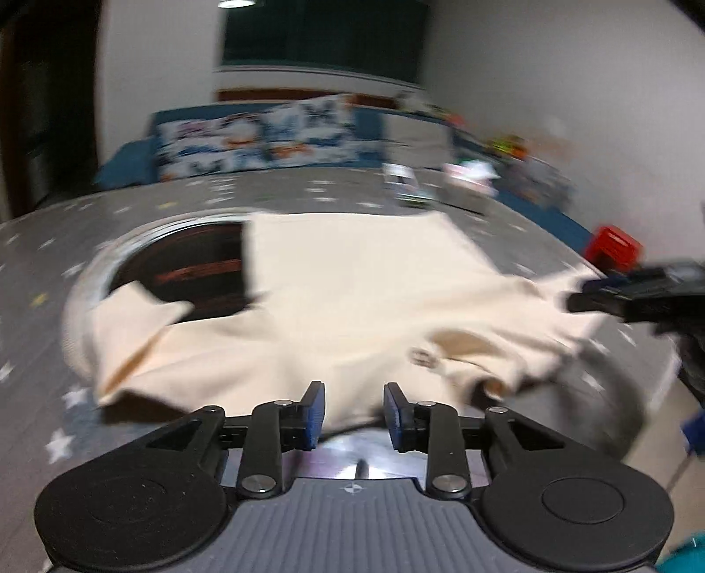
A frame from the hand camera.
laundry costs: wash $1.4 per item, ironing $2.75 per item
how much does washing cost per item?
washing costs $1.4 per item.
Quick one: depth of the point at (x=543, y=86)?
I'd say 1.65m.
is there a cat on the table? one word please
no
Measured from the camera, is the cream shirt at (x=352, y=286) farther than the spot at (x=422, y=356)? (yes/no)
Yes
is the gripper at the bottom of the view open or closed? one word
open
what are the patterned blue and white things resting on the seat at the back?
cushions
